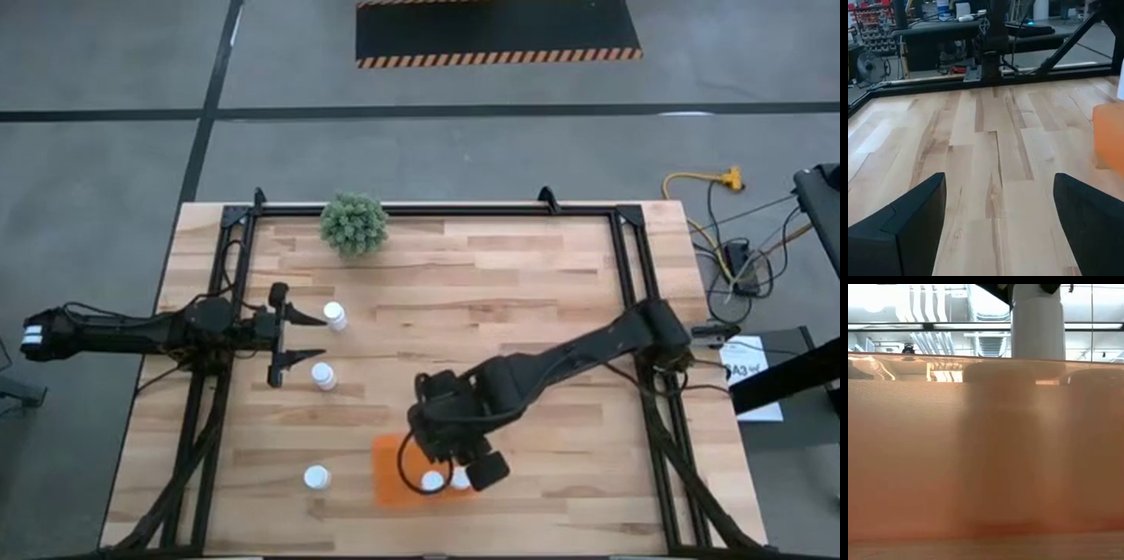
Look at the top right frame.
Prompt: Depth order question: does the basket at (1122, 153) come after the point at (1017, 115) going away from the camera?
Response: no

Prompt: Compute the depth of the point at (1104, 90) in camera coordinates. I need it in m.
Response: 0.575 m

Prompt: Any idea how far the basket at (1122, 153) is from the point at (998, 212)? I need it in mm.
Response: 172 mm

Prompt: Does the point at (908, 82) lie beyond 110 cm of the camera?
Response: no

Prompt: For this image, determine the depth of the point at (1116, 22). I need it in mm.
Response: 288 mm

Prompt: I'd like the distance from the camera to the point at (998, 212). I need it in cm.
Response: 29.7 cm

